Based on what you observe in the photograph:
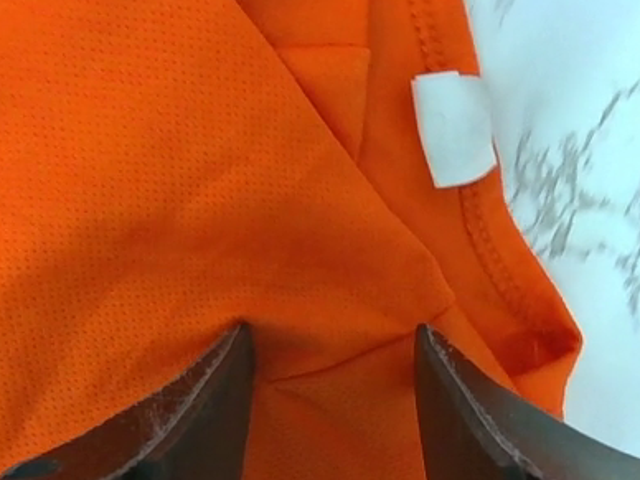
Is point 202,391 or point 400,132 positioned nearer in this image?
point 202,391

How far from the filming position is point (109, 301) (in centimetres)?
14.1

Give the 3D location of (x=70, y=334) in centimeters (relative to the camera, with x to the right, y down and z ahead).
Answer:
(-5.4, 2.0, 14.0)

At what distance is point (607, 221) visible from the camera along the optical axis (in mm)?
176

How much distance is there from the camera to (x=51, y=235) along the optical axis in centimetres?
13.4

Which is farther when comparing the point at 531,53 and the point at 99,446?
the point at 531,53

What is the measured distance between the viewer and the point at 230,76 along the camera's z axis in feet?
0.458

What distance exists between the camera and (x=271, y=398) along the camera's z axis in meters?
0.154

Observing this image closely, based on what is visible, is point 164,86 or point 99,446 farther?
point 164,86

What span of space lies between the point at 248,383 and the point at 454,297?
0.057m

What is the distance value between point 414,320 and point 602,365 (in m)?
0.066

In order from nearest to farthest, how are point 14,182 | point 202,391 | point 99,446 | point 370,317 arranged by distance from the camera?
point 99,446 → point 202,391 → point 14,182 → point 370,317

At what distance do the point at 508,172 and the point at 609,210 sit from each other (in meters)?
0.034

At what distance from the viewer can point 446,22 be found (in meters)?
0.153

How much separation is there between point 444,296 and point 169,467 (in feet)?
0.310

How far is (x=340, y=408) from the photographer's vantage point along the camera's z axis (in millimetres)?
157

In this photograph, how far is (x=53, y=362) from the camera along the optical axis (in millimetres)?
139

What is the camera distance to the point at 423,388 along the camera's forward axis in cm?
13.6

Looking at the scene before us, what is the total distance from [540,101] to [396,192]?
45 millimetres

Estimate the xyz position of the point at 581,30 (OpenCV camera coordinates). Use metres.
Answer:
(0.067, -0.054, 0.165)

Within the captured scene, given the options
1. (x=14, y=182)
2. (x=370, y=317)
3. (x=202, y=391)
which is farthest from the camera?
(x=370, y=317)

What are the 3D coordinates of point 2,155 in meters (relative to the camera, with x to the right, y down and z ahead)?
(-0.064, -0.017, 0.132)

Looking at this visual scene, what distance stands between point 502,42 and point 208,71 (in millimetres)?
74
